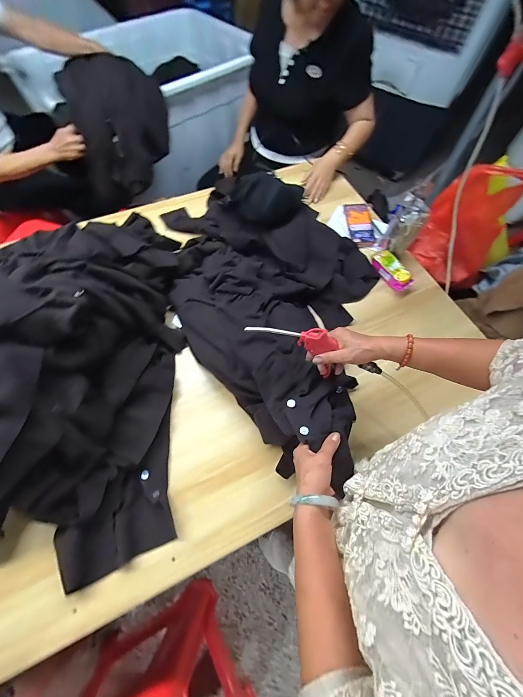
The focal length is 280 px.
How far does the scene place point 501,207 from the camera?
0.795 meters

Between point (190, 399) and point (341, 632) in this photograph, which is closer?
point (341, 632)

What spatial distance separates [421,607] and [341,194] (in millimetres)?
1086

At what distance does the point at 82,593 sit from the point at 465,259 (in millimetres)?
1255

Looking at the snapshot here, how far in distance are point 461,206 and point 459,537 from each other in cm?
92.0

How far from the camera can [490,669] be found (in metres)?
0.165

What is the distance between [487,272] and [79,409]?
1.163 metres

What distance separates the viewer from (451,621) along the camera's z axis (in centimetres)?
19.1

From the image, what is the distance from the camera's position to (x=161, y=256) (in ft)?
2.296

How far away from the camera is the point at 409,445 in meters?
0.321

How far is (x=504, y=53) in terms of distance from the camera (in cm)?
51.5

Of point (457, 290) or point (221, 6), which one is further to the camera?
point (221, 6)

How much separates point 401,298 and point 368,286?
3.80 inches

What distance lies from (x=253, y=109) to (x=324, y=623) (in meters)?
1.390

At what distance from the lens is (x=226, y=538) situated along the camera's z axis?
554 millimetres

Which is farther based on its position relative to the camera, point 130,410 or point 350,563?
point 130,410

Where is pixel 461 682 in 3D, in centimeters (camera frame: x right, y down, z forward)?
(12.2, 20.3, 17.3)

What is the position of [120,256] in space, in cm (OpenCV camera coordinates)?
(-31.9, -20.8, 64.3)

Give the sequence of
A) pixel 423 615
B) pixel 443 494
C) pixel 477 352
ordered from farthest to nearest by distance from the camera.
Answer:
pixel 477 352 > pixel 443 494 > pixel 423 615

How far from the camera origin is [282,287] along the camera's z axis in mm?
733

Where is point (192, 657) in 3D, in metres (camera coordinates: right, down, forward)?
(-0.240, 1.069, 0.986)

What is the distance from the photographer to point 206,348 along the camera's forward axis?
648 millimetres

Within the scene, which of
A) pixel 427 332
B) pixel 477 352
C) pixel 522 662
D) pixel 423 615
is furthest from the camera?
pixel 427 332
